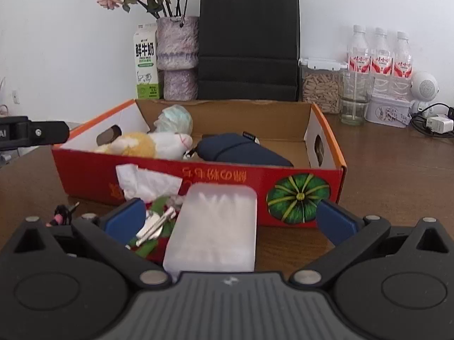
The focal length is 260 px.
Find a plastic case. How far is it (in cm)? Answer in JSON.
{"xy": [213, 227], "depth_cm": 18.8}
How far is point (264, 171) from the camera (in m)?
0.224
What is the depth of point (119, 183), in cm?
23.6
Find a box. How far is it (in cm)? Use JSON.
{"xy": [196, 180], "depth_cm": 23.7}
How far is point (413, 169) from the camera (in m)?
0.344
